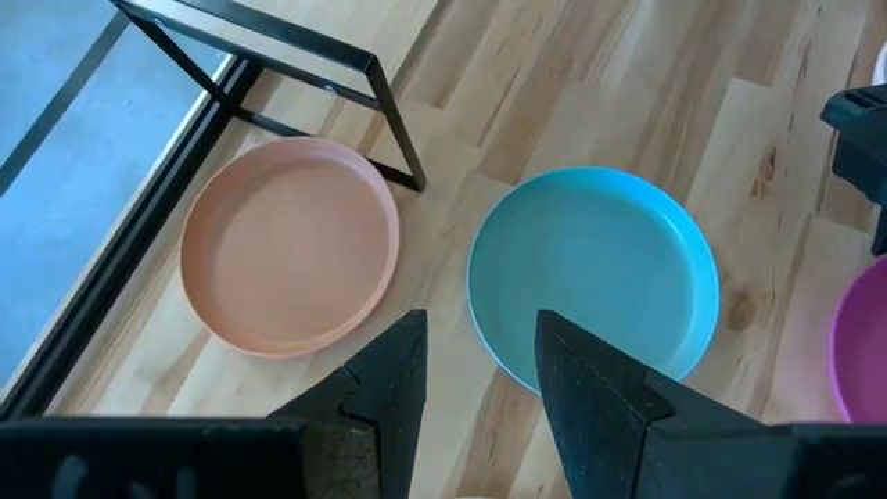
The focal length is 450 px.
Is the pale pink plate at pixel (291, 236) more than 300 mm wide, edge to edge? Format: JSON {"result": false}
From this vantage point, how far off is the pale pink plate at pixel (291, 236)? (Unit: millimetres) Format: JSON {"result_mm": 389}
